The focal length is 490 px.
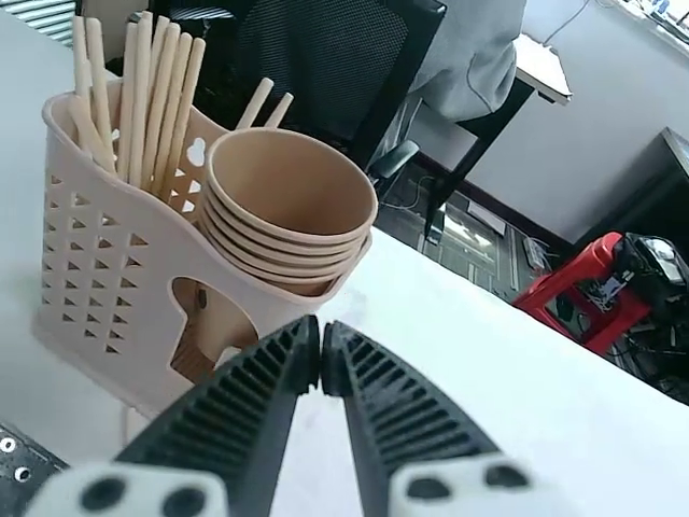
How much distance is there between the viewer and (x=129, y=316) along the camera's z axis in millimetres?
260

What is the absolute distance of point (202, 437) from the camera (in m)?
0.088

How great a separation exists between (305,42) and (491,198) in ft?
5.042

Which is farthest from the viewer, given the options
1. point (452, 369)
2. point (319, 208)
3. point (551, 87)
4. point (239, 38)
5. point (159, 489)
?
point (551, 87)

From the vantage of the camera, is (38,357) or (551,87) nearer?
(38,357)

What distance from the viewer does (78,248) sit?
0.819 feet

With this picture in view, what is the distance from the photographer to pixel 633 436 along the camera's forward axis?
0.460m

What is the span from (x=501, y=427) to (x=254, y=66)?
1.850ft

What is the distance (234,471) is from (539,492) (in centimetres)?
4.8

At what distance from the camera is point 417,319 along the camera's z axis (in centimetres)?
45.0

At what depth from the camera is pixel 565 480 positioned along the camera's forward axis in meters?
0.391

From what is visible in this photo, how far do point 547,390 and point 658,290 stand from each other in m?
0.857

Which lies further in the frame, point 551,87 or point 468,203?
point 468,203

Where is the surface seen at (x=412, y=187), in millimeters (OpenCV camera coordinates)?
(302, -257, 1984)

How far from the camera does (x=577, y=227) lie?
1.938 metres

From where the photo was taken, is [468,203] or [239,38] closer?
[239,38]

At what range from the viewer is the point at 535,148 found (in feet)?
5.952

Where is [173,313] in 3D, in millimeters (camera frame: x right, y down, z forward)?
(-82, 31, 245)

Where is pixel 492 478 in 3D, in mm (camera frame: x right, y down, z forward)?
(23, 35, 75)

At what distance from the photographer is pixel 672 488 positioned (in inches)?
17.12

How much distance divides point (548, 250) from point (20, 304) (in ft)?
6.765

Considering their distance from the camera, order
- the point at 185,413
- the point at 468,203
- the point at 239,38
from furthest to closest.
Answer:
1. the point at 468,203
2. the point at 239,38
3. the point at 185,413

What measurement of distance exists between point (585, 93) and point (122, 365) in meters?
1.762
